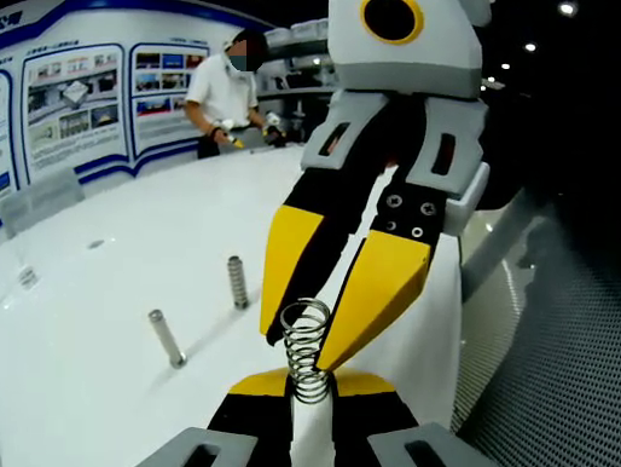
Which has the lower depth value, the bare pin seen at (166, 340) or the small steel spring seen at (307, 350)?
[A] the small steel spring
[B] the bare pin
A
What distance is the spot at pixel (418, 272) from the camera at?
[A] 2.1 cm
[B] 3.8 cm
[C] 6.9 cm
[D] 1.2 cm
C
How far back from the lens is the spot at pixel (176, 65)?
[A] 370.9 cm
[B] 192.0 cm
B
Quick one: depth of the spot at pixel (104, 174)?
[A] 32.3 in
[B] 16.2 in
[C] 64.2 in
C
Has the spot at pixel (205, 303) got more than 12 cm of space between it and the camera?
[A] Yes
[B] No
A
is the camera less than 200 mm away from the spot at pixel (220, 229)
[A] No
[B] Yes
A
